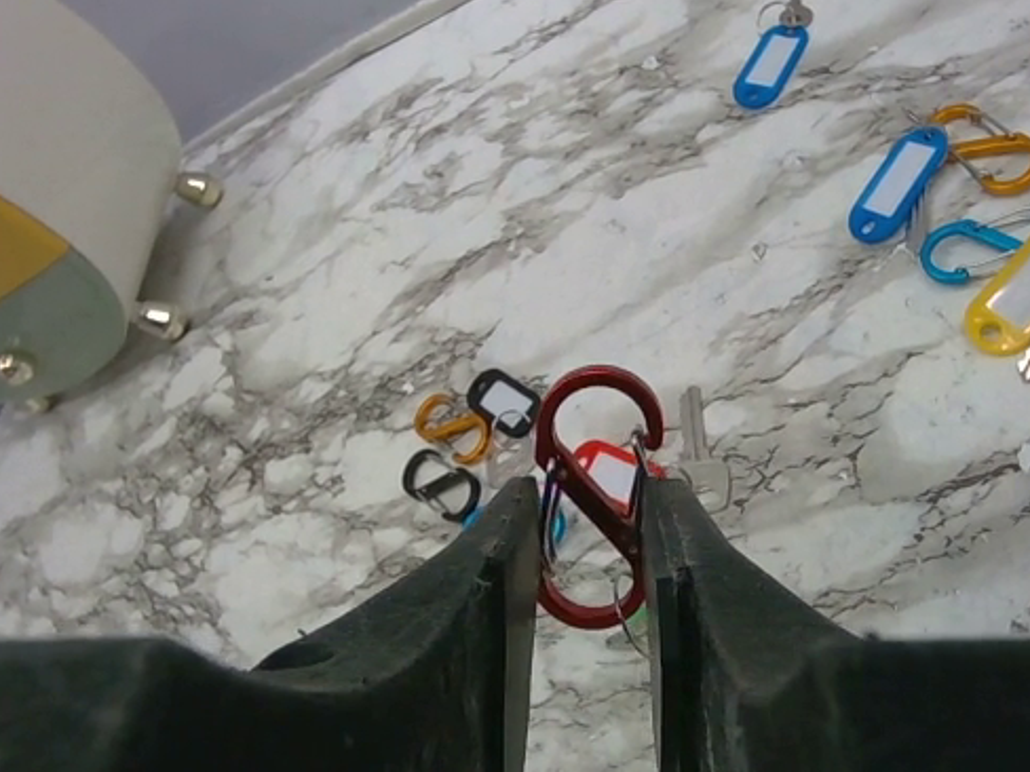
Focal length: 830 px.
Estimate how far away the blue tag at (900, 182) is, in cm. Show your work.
Real size ≈ 5.0 cm
Opposite edges: (861, 242), (938, 126)
Size in the image = √((938 − 861)² + (242 − 126)²) = 139 px
Distance = focal length × real size ÷ size in the image = 830 × 5.0 ÷ 139 = 29.9 cm
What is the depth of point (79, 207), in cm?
48.0
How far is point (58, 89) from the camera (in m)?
0.494
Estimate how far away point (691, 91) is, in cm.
39.8
